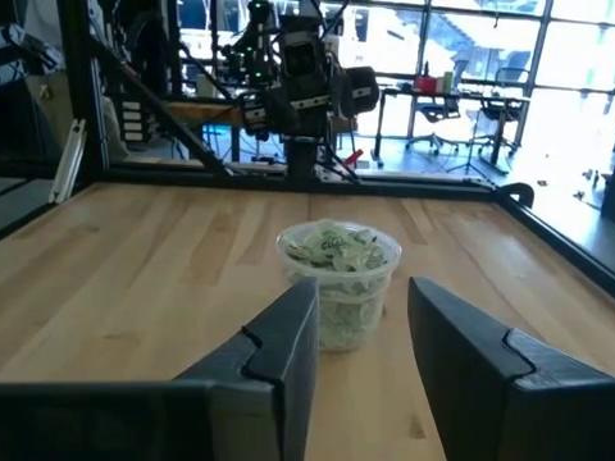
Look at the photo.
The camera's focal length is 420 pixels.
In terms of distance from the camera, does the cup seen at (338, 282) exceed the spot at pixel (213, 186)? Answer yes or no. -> no
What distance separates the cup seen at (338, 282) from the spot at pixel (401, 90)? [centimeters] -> about 422.4cm
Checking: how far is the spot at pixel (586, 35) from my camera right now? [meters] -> about 4.037m
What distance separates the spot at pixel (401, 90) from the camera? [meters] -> about 4.160m
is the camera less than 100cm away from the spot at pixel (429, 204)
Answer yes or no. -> yes
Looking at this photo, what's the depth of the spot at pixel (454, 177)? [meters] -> about 0.833m
